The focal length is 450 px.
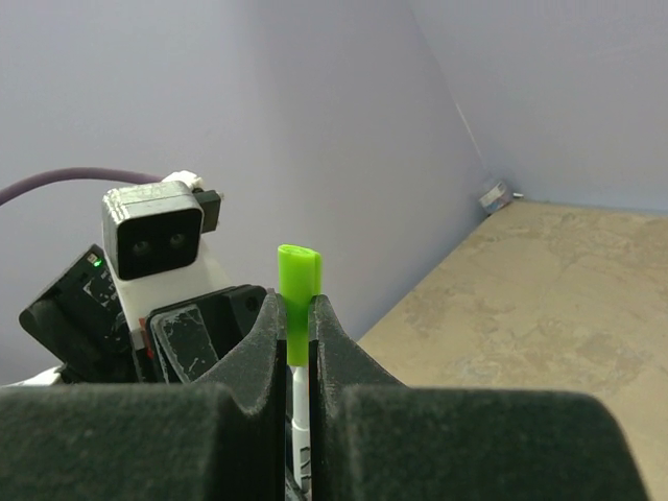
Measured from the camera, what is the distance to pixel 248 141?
705 mm

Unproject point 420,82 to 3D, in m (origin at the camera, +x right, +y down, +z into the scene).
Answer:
(0.153, -0.300, 0.824)

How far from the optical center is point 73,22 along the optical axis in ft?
1.883

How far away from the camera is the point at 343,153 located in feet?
2.564

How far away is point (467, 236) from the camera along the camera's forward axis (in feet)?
3.040

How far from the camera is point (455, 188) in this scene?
2.952 feet

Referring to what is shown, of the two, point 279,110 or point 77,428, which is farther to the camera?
point 279,110

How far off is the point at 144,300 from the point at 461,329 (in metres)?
0.563

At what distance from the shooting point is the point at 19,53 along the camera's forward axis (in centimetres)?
55.3

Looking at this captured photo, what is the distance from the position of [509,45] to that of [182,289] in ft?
2.144

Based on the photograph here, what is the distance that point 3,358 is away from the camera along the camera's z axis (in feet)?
1.977

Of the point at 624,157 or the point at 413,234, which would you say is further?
the point at 413,234

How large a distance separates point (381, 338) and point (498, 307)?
19.9 cm

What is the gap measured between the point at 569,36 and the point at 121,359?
2.135ft

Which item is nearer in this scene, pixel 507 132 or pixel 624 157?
pixel 624 157

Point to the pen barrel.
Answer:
[300,407]

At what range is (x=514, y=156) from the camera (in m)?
0.838

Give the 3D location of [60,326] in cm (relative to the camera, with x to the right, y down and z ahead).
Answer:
(-16.3, 4.5, 25.6)
